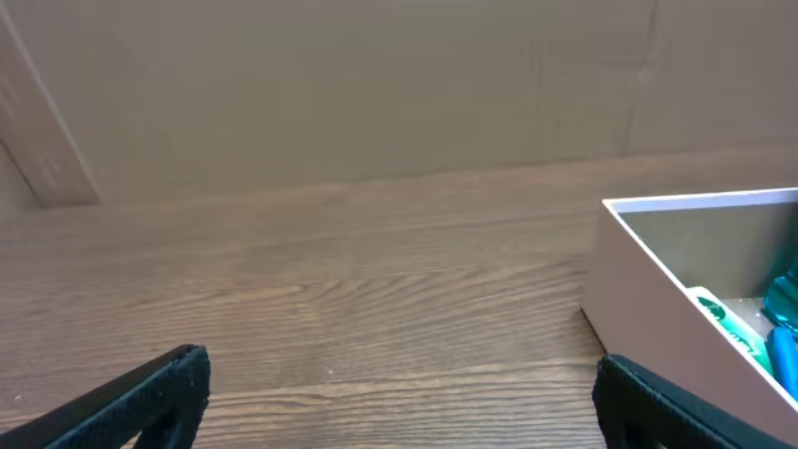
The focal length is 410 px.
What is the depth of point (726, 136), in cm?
61.6
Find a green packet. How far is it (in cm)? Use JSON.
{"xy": [749, 336], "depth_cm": 27.2}
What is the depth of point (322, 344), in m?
0.330
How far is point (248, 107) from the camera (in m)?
0.549
